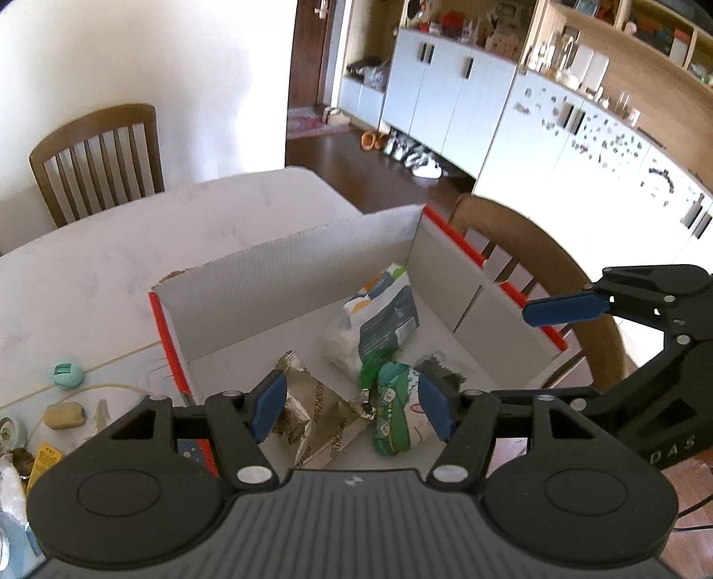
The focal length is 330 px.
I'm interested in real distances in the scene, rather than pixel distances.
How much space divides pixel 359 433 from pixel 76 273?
419 mm

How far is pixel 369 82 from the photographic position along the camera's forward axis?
89.62 inches

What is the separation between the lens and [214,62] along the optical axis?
844 mm

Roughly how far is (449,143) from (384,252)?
1944 millimetres

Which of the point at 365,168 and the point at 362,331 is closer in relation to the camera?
the point at 362,331

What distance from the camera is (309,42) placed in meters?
2.237

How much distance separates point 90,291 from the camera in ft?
1.074

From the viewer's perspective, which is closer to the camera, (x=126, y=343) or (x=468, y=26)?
(x=126, y=343)

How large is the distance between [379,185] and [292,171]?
158.1 centimetres

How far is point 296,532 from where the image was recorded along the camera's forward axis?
42 millimetres

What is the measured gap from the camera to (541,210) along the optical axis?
1608mm

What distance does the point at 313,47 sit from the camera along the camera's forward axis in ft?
7.558

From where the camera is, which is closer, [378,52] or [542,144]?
[542,144]

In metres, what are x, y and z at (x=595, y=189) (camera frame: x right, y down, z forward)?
(1.207, -0.535, 1.280)

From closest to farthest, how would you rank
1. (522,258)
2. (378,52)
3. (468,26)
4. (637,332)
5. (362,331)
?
(362,331) < (522,258) < (637,332) < (468,26) < (378,52)

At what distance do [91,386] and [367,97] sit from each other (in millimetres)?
2747

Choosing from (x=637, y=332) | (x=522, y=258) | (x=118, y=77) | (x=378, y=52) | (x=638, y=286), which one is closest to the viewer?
(x=638, y=286)

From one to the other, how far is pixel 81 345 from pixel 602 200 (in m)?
1.912

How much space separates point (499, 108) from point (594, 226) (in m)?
0.837

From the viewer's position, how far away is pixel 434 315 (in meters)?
0.385

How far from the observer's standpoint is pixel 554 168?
142.9 centimetres

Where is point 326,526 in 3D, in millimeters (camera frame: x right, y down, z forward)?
(-4, 37, 44)

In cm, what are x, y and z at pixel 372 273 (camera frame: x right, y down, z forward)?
(2.2, -2.6, 37.6)
